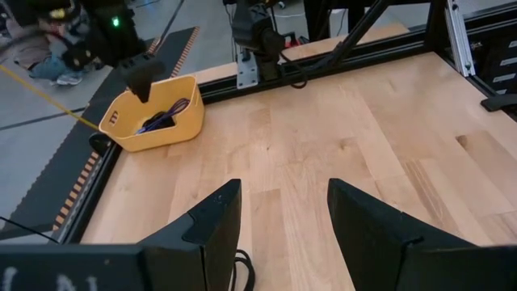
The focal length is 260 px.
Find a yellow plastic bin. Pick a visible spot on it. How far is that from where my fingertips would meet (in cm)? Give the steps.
Where the fingertips would meet: at (284, 193), depth ≈ 11.0 cm
Yellow plastic bin: at (130, 112), depth ≈ 61.1 cm
Ahead = object depth − fingertip depth = 61.1 − 11.0 = 50.1 cm
Right of the fingertips ≈ -31.6 cm
Down from the fingertips ≈ -10.2 cm
Straight-line distance = √(ahead² + right² + down²) = √(50.1² + (-31.6)² + (-10.2)²) = 60.1 cm
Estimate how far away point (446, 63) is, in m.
0.526
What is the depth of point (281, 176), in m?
0.431
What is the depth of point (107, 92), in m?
2.845
